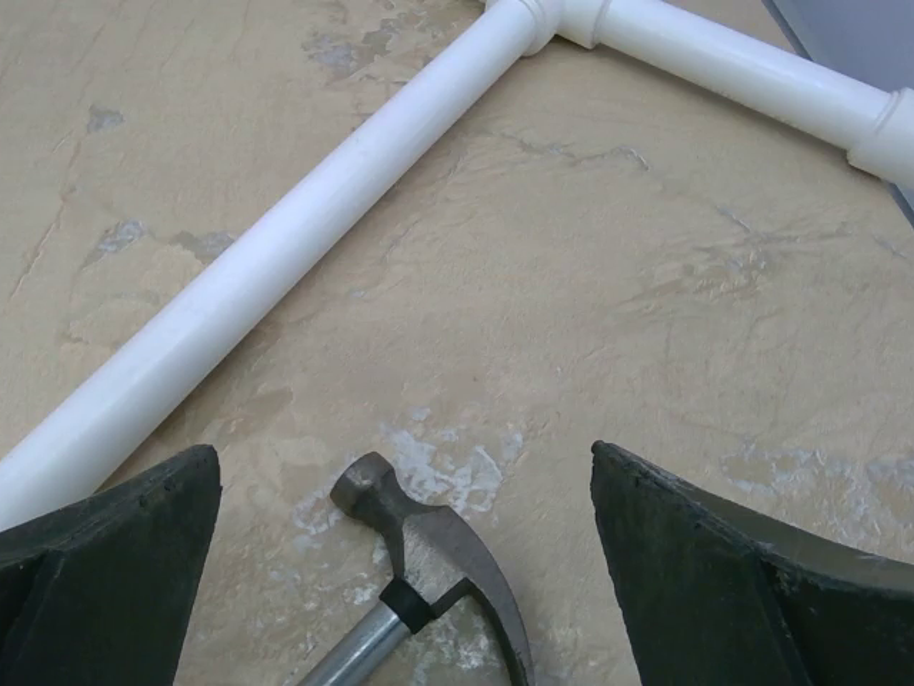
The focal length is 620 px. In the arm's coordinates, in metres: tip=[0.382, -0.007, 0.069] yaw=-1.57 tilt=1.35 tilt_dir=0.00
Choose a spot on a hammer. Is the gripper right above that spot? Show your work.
Hammer: at (444, 568)
Going straight down, the gripper lands at: (406, 505)
Offset right in the picture ≈ 0.010 m
Offset up in the picture ≈ -0.017 m
Picture right, in the arm's axes = (cos(yaw), sin(yaw)) = (cos(-1.57), sin(-1.57)) = (0.001, -1.000)
Picture up, in the arm's axes = (-sin(yaw), cos(yaw)) = (1.000, 0.001)
Move = offset right × picture right + offset up × picture up = 0.010 × (0.001, -1.000) + (-0.017) × (1.000, 0.001) = (-0.017, -0.010) m
New position = tip + move = (0.382, -0.007) + (-0.017, -0.010) = (0.365, -0.017) m
Length of the move = √((-0.017)² + (-0.010)²) = 0.01972 m
Lined up (within 0.02 m)? 0.01972 < 0.02, so yes
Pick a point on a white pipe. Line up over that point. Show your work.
White pipe: at (59, 465)
Going straight down, the gripper lands at: (406, 505)
Offset right in the picture ≈ -0.098 m
Offset up in the picture ≈ 0.008 m
Picture right, in the arm's axes = (cos(yaw), sin(yaw)) = (cos(-1.57), sin(-1.57)) = (0.001, -1.000)
Picture up, in the arm's axes = (-sin(yaw), cos(yaw)) = (1.000, 0.001)
Move = offset right × picture right + offset up × picture up = -0.098 × (0.001, -1.000) + 0.008 × (1.000, 0.001) = (0.008, 0.098) m
New position = tip + move = (0.382, -0.007) + (0.008, 0.098) = (0.390, 0.091) m
Length of the move = √(0.008² + 0.098²) = 0.098 m
Lined up before the move (within 0.02 m)? 0.098 ≥ 0.02, so no
